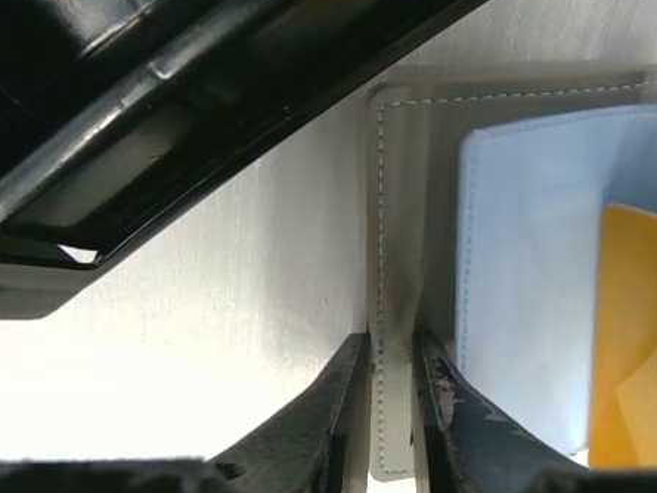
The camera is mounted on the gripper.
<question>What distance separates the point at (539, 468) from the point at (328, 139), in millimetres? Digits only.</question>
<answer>79</answer>
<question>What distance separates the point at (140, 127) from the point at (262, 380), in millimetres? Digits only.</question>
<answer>81</answer>
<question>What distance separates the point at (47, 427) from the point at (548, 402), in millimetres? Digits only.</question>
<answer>116</answer>
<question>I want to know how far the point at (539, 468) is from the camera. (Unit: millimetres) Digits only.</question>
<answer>69</answer>
